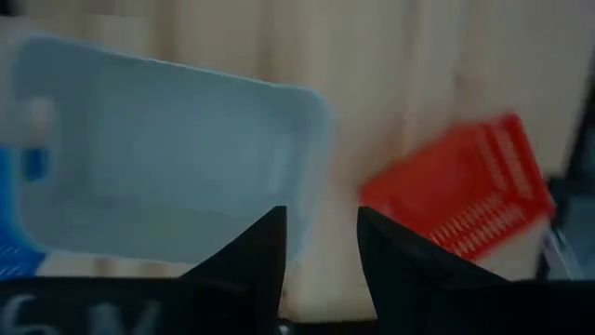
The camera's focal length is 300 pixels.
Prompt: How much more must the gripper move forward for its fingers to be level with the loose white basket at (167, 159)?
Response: about 15.1 cm

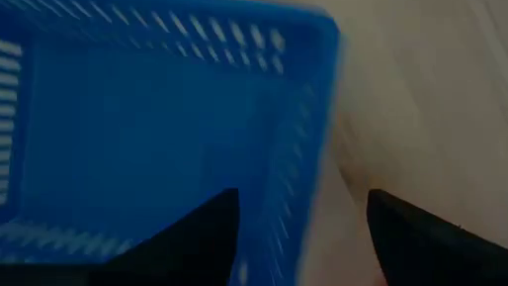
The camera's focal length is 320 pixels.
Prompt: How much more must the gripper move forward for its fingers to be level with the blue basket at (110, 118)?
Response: about 5.2 cm

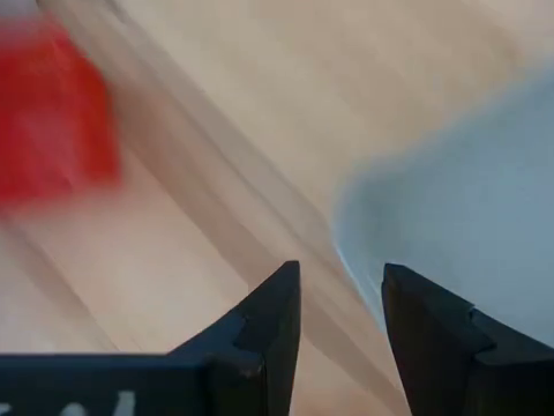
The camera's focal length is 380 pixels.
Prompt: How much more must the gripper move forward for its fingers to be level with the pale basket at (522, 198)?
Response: about 10.7 cm

